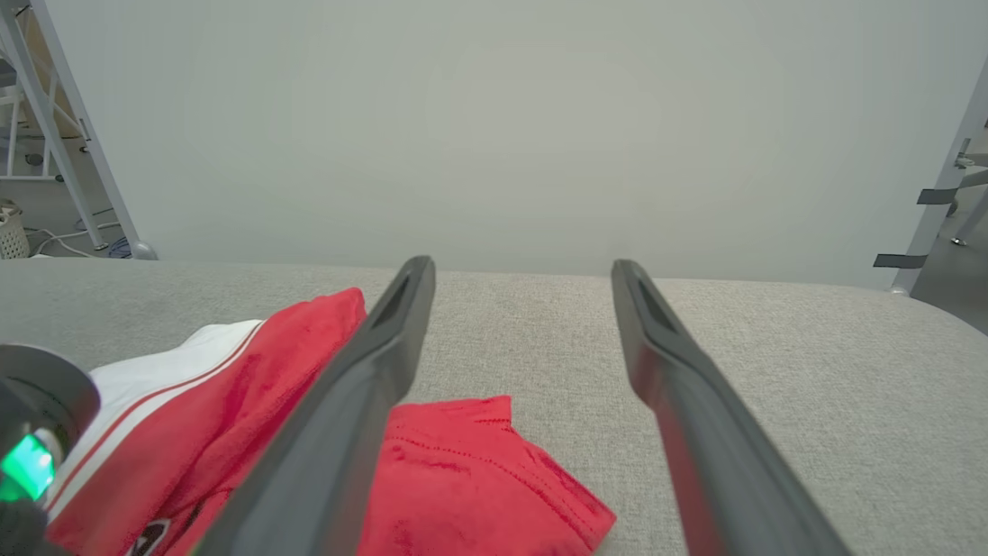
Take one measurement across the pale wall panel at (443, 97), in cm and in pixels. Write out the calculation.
Physical size ≈ 116.1 cm
Edges: (84, 97), (969, 97)
Size in pixels = 969 - 84 = 885 px
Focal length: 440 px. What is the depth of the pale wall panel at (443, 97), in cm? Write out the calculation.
Distance = focal length · physical size / size in pixels = 440 · 116.1 / 885 = 57.7 cm
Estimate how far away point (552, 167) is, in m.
0.583
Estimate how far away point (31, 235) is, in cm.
135.4
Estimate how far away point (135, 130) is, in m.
0.645
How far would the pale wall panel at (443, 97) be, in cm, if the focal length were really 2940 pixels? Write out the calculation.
Distance = focal length · physical size / size in pixels = 2940 · 116.1 / 885 = 385.7 cm
